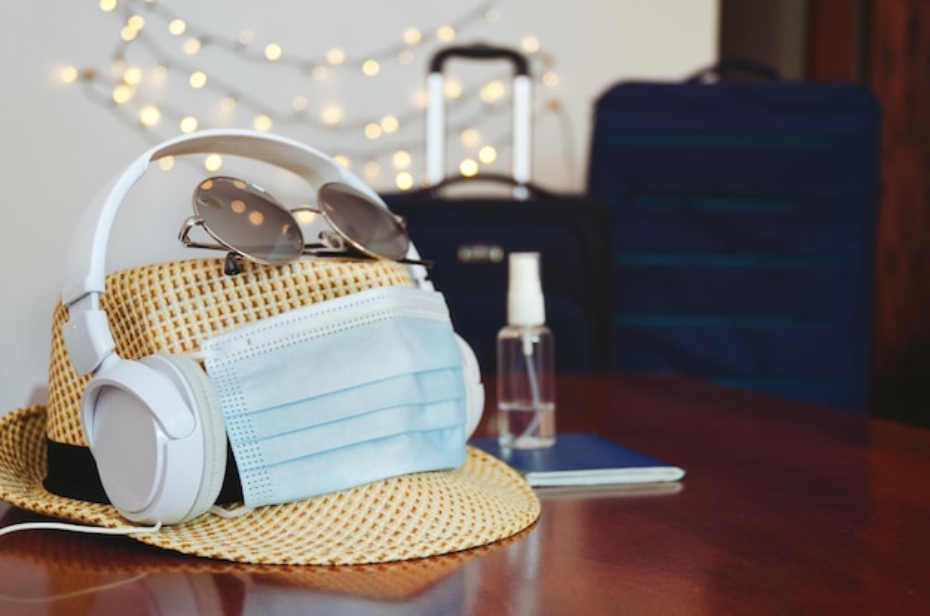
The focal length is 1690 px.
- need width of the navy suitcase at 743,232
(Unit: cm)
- It measures about 47.7 centimeters.
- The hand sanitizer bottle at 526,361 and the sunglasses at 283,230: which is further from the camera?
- I think the hand sanitizer bottle.
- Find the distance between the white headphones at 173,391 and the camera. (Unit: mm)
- Maybe 837 millimeters.
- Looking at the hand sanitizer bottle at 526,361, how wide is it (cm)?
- My estimate is 3.9 centimeters.
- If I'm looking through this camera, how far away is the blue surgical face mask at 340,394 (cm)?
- The blue surgical face mask at 340,394 sits about 88.3 centimeters away.
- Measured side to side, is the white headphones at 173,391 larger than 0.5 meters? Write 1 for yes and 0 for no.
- 0
